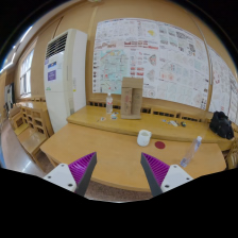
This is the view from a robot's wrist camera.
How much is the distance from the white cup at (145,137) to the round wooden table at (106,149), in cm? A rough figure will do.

27 centimeters

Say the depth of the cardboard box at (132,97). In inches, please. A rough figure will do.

38 inches

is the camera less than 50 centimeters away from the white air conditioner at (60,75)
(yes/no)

no

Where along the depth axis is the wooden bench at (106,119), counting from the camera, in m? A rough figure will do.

0.91 meters

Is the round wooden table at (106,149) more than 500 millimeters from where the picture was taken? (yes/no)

yes

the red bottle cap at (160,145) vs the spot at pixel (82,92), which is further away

the spot at pixel (82,92)

